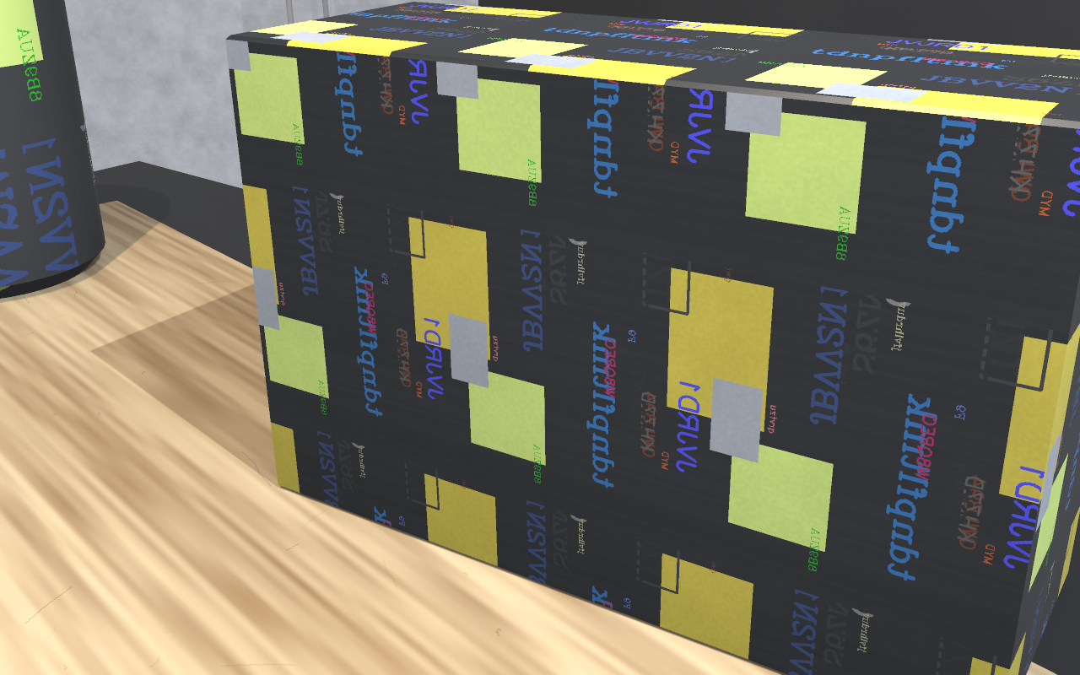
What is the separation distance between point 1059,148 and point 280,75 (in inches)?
5.64

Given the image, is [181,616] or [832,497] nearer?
[832,497]

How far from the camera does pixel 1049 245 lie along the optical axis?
6.27 inches

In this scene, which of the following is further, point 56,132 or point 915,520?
point 56,132

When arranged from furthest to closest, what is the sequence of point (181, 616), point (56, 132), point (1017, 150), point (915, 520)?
point (56, 132), point (181, 616), point (915, 520), point (1017, 150)

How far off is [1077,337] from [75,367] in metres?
0.273

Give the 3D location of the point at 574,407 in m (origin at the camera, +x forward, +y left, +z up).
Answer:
(0.216, -0.006, -0.013)

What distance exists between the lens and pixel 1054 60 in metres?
0.194

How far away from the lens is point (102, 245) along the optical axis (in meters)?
0.420

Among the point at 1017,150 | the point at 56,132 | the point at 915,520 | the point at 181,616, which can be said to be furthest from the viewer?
the point at 56,132

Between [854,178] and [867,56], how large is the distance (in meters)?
0.040

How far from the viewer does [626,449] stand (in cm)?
21.2

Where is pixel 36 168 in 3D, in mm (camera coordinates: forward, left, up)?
(381, 165, 55)

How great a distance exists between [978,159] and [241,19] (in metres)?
2.688

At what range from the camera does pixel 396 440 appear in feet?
0.806

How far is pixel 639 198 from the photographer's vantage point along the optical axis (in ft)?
0.632

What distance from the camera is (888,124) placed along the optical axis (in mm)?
166

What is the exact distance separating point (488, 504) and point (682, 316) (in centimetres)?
6.6

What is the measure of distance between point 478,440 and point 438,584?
0.032 meters

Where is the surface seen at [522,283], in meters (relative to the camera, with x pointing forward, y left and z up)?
(0.212, 0.003, 0.010)

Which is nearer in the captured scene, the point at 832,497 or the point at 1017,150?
the point at 1017,150

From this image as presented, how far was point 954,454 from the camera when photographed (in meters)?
0.177

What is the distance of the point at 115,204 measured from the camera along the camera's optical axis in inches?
19.42
